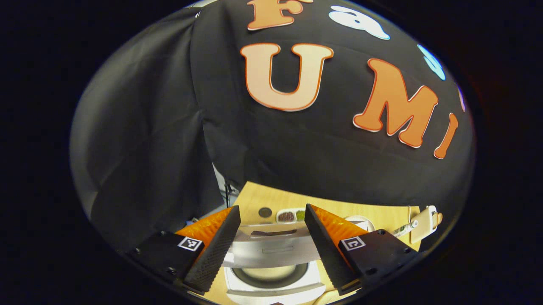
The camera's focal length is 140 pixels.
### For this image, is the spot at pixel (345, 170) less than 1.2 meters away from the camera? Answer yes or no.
Yes

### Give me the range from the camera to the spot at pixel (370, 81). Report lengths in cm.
Roughly 26.4 centimeters

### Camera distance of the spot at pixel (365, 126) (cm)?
Roughly 36.1 centimeters

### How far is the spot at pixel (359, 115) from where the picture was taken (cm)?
Roughly 35.2 centimeters

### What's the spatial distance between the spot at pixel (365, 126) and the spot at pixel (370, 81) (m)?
Roughly 0.175 meters

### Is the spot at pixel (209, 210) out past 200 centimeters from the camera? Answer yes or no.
No

